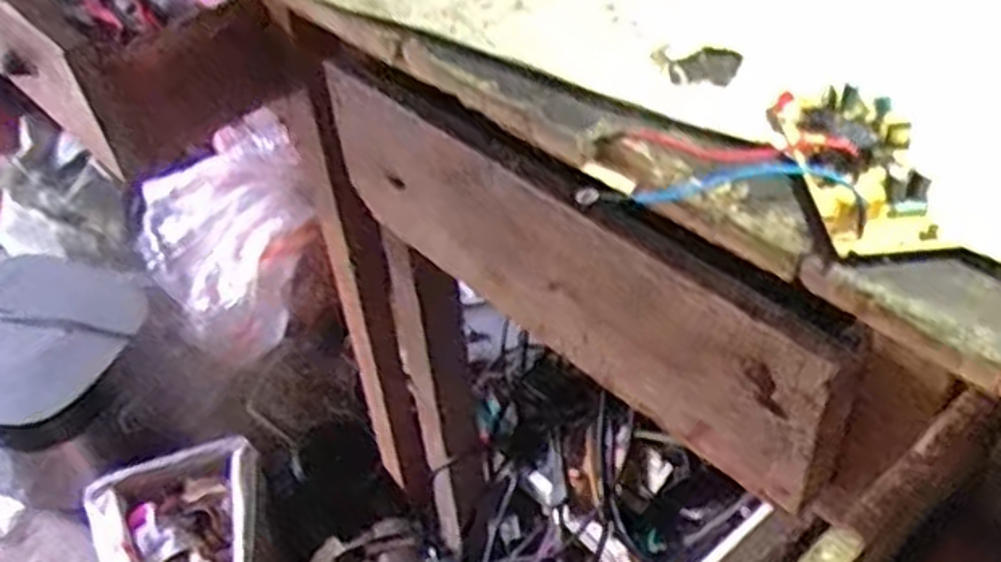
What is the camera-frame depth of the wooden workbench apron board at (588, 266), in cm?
59.8
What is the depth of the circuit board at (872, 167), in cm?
42.0
